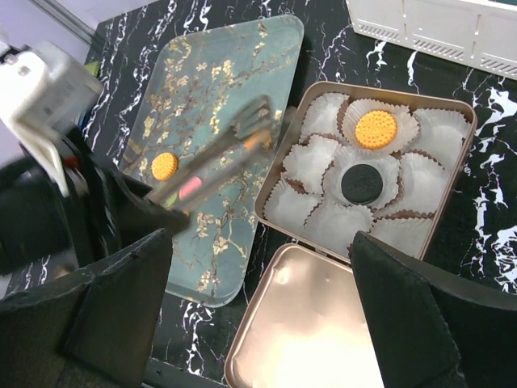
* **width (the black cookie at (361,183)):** 2 inches.
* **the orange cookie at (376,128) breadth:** 2 inches.
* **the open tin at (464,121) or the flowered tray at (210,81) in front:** The open tin.
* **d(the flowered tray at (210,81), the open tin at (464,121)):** 15 inches.
